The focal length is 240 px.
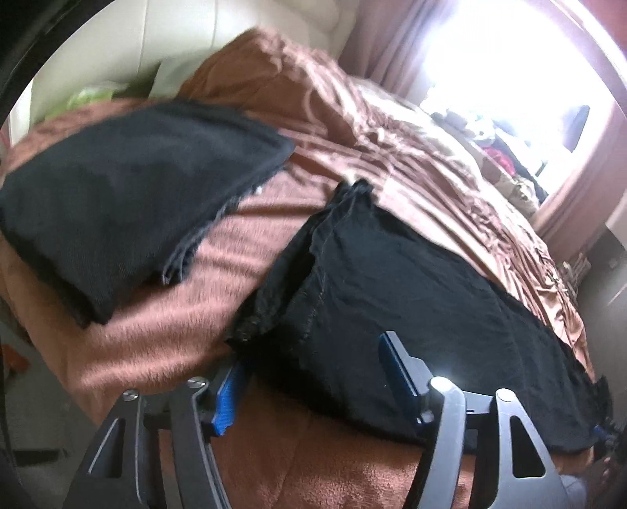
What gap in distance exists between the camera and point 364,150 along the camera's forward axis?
1.475 ft

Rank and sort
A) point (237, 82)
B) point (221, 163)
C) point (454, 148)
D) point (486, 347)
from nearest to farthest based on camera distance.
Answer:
point (221, 163) < point (486, 347) < point (237, 82) < point (454, 148)

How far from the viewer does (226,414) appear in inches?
2.74

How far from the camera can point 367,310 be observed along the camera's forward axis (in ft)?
0.552

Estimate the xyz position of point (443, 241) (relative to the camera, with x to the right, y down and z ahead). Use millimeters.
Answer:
(199, -45, 332)

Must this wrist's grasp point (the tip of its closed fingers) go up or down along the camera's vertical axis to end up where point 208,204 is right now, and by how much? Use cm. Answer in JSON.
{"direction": "up", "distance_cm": 7.7}

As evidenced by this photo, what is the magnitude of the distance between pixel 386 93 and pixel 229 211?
1260 millimetres

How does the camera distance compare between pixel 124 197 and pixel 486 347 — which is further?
pixel 486 347

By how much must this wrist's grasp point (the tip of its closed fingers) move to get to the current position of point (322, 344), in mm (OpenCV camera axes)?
(5, 8, 4)

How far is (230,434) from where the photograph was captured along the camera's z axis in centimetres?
9.1

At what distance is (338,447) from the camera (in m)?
0.101

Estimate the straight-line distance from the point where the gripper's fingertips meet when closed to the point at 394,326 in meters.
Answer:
0.070

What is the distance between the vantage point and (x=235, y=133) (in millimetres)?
230

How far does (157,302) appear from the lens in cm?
11.6

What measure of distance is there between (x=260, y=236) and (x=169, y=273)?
8.5 centimetres

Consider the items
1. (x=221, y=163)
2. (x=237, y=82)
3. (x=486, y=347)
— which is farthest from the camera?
(x=237, y=82)

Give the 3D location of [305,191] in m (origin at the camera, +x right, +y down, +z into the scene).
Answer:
(-0.010, -0.090, 0.261)

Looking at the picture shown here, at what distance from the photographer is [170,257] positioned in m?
0.113

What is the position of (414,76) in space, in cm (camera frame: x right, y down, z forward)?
(62.8, -122.9, 104.6)

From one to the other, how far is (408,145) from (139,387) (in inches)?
35.78

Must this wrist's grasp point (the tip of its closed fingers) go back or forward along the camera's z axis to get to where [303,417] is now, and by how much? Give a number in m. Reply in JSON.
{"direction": "back", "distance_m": 0.023}

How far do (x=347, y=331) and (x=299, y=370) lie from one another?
0.146ft

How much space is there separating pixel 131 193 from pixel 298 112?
0.329m

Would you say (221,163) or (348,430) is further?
(221,163)

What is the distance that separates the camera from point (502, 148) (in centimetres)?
122.7

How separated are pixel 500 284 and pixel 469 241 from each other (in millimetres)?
108

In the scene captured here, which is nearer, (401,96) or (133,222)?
(133,222)
